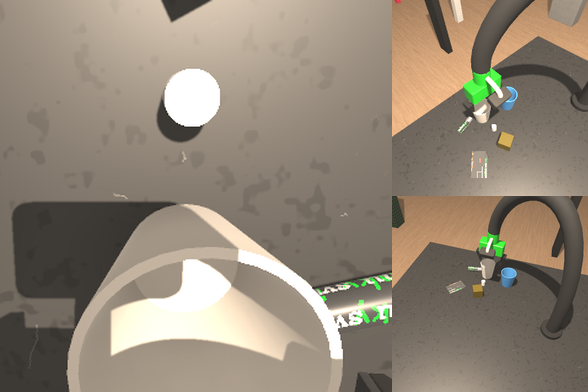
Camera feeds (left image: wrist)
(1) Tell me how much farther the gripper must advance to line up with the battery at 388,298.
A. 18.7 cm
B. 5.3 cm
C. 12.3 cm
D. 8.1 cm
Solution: D. 8.1 cm
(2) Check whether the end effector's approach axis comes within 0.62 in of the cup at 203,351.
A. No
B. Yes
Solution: A. No
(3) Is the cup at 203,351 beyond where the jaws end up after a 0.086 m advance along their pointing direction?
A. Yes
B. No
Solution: B. No
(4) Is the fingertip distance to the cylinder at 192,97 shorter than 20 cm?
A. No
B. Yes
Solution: B. Yes
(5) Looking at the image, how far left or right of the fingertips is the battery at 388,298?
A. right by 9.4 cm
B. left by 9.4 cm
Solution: A. right by 9.4 cm
